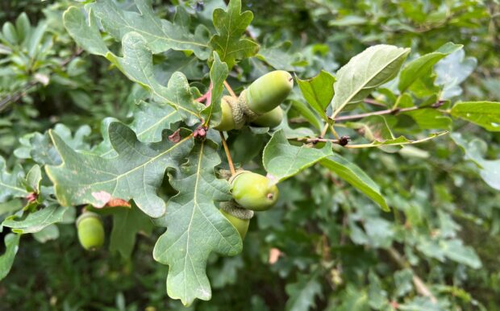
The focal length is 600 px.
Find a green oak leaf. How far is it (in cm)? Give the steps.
Location: (195, 225)
Opposite edges: (185, 304), (206, 139)
Apparent size = √((206 - 185)² + (304 - 139)²) = 166 px
Real size ≈ 7.1 cm
Depth = focal length · real size / apparent size = 600 · 7.1 / 166 = 25.7 cm
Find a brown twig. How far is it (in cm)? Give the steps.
Location: (227, 154)
Opposite edges: (220, 131), (234, 175)
Apparent size = √((234 - 220)² + (175 - 131)²) = 46 px
Real size ≈ 2.1 cm
Depth = focal length · real size / apparent size = 600 · 2.1 / 46 = 27.4 cm
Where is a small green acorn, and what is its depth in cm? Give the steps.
Location: (268, 91)
Opposite edges: (247, 106), (291, 75)
Apparent size = √((291 - 247)² + (106 - 75)²) = 54 px
Real size ≈ 2.3 cm
Depth = focal length · real size / apparent size = 600 · 2.3 / 54 = 25.6 cm
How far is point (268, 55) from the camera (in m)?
0.331
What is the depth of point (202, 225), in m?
0.257
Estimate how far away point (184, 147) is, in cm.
26.6
